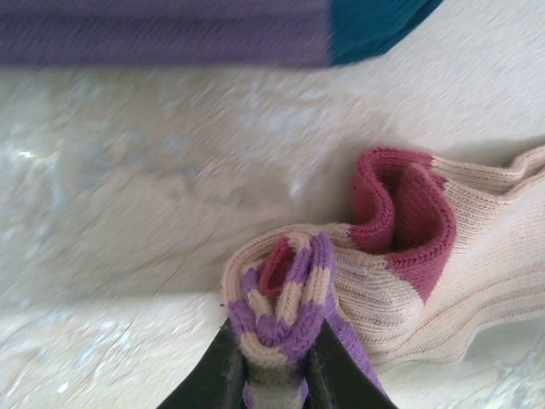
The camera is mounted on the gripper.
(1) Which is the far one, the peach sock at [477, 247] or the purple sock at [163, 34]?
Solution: The peach sock is further away.
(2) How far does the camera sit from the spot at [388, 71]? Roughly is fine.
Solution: Around 0.10 meters.
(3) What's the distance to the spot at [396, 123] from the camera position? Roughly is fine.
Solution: About 0.10 meters from the camera.
